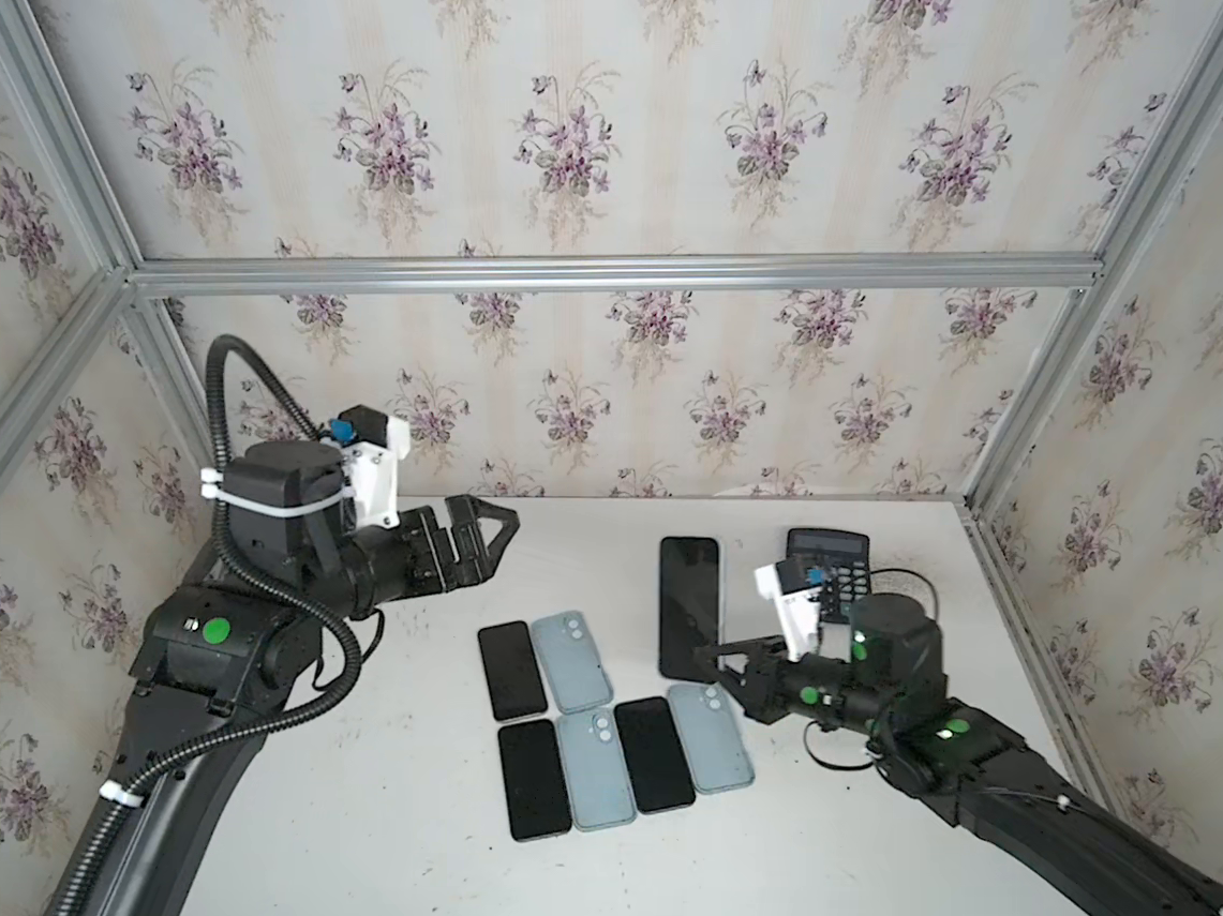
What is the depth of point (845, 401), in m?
1.178
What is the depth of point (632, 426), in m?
1.203
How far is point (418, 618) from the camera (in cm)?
109.1
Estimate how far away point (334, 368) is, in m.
1.127
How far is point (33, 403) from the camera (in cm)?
77.0
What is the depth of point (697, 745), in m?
0.953
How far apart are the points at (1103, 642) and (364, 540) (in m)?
0.979
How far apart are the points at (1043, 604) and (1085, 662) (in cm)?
11.9
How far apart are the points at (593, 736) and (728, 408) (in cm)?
54.8
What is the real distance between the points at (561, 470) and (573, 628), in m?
0.293
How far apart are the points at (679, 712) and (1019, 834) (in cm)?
49.3
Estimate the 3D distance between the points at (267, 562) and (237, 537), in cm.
2.3
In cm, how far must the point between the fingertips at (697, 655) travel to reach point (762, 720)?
11.2
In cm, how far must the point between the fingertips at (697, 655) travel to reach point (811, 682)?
12.9
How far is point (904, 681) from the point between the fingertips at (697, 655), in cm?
22.1
